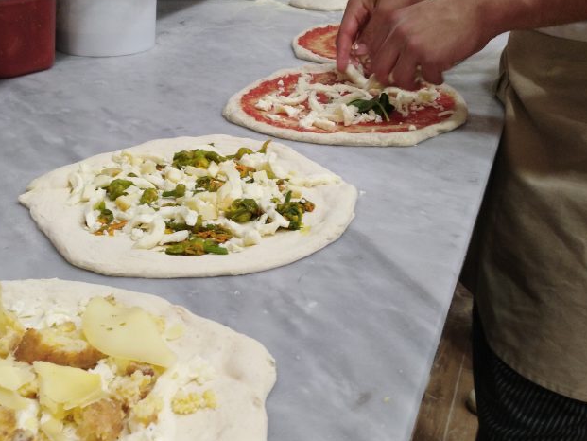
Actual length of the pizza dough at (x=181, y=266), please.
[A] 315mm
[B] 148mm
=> [A] 315mm
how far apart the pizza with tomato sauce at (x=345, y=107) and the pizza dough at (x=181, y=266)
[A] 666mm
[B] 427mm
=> [B] 427mm
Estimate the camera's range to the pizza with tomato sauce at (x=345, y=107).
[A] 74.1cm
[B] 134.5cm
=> [B] 134.5cm
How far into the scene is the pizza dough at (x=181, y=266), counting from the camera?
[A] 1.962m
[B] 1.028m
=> [B] 1.028m
